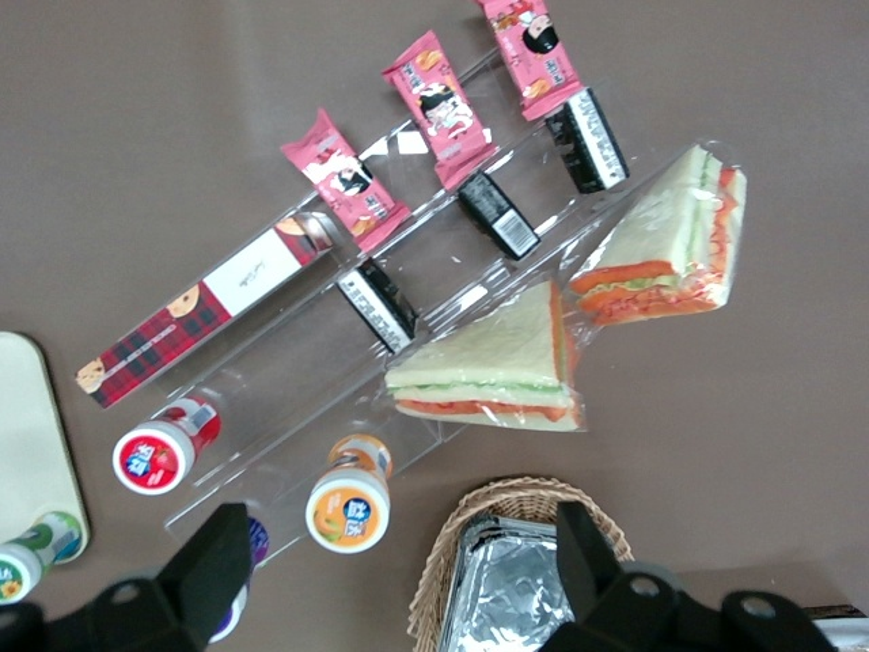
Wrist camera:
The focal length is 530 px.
Prompt: Find the depth of the sandwich at pixel (666, 261).
Response: approx. 299 mm

Prompt: what sideways move puts the gripper in line with the sandwich at pixel (666, 261)?
Response: right 138 mm

